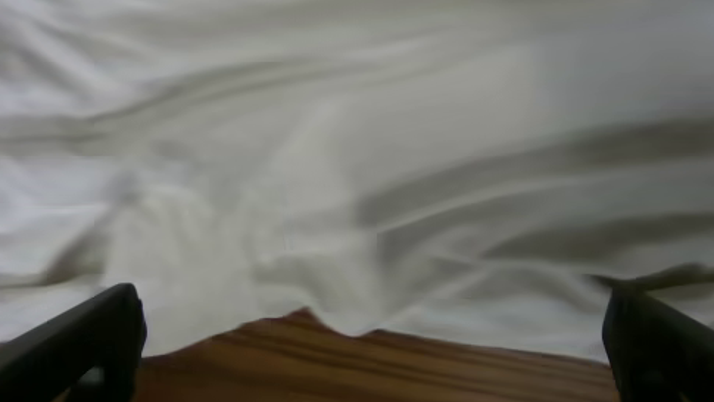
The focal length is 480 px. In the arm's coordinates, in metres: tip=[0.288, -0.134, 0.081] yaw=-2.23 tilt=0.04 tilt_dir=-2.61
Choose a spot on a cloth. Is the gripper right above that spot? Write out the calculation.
Cloth: at (408, 100)
Going straight down, the gripper lands at: (367, 118)
Offset right in the image ≈ 0.015 m
Offset up in the image ≈ 0.007 m
Image right, in the arm's axes = (cos(yaw), sin(yaw)) = (cos(-2.23), sin(-2.23)) = (-0.612, -0.790)
Image up, in the arm's axes = (-sin(yaw), cos(yaw)) = (0.790, -0.612)
Move = offset right × image right + offset up × image up = 0.015 × (-0.612, -0.790) + 0.007 × (0.790, -0.612) = (-0.004, -0.016) m
Goal = tip + move = (0.288, -0.134) + (-0.004, -0.016) = (0.284, -0.150) m
Distance to move = √((-0.004)² + (-0.016)²) = 0.016 m
Lined up (within 0.02 m)? 0.016 < 0.02, so yes
